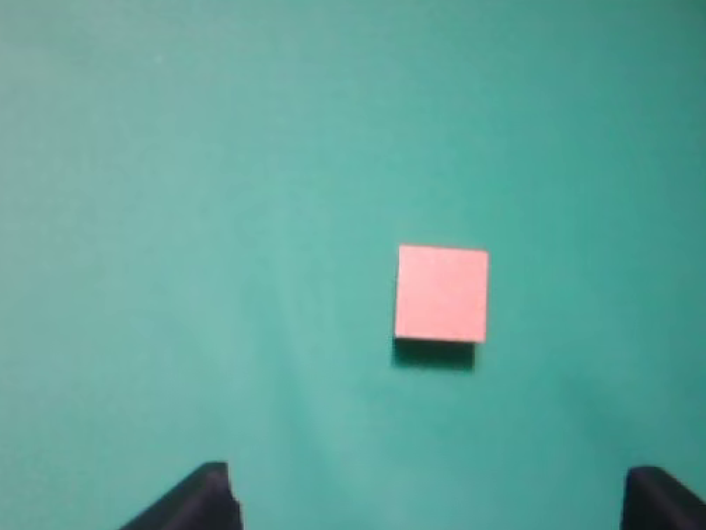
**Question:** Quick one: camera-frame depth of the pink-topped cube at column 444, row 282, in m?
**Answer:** 0.239 m or so.

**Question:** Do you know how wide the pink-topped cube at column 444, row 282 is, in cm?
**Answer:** 3.1 cm wide.

